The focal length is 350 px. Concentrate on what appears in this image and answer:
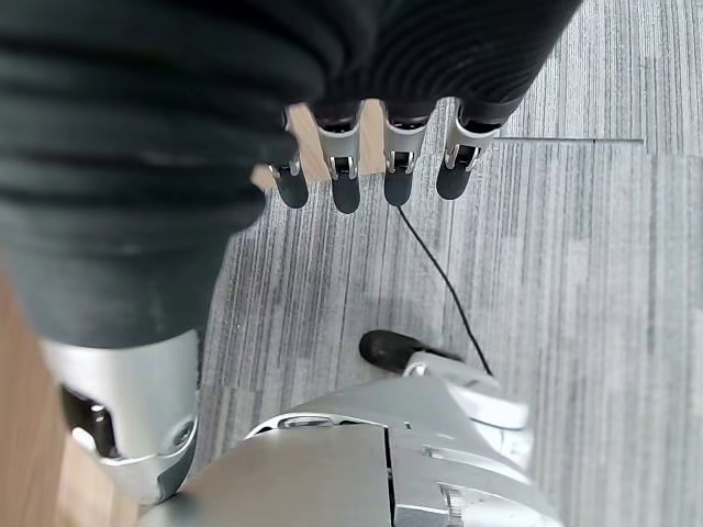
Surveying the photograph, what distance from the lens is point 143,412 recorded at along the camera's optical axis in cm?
7.5

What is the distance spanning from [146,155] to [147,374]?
45 millimetres

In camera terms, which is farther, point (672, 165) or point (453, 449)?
point (672, 165)

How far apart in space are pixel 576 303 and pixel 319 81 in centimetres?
64.3

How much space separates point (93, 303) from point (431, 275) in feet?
1.920

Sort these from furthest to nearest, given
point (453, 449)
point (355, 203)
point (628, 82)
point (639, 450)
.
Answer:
point (628, 82) → point (639, 450) → point (355, 203) → point (453, 449)

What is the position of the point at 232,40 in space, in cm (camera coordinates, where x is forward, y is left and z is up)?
(5.1, 1.5, 3.5)

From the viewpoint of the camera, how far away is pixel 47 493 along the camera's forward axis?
594mm

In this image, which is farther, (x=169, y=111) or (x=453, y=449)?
(x=453, y=449)

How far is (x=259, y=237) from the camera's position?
0.661m

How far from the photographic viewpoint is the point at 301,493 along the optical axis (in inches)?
3.55

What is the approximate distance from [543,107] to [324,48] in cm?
70.4

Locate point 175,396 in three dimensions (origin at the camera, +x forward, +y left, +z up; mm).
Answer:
(80, 37, -27)

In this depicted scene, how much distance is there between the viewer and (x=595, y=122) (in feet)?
1.930

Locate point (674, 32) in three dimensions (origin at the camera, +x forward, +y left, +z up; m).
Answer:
(0.582, -0.596, 0.430)

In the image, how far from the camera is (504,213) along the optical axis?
23.48 inches

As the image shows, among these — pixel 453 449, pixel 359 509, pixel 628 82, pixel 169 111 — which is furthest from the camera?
pixel 628 82

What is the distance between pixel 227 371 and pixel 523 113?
704 millimetres

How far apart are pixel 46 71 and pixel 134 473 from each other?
82mm

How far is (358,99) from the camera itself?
0.088m

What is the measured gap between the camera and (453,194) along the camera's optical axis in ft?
0.557

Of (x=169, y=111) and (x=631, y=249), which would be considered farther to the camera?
(x=631, y=249)

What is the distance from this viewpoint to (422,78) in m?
0.077
